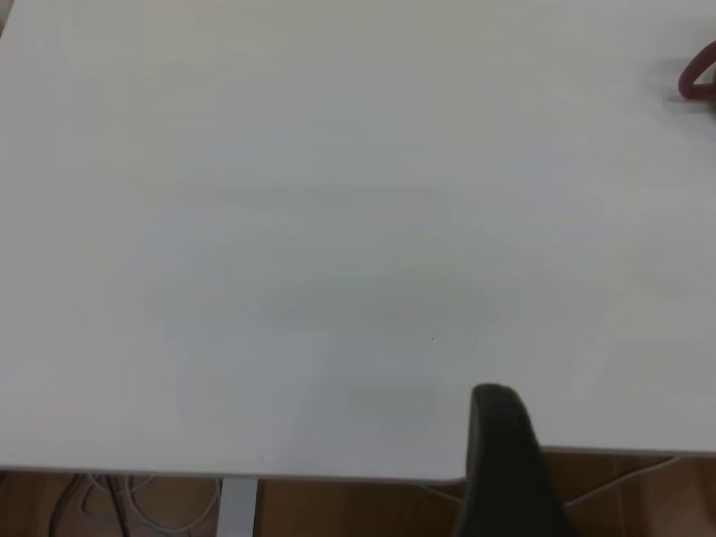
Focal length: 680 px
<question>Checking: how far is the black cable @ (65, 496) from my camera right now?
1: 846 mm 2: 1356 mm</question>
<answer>2: 1356 mm</answer>
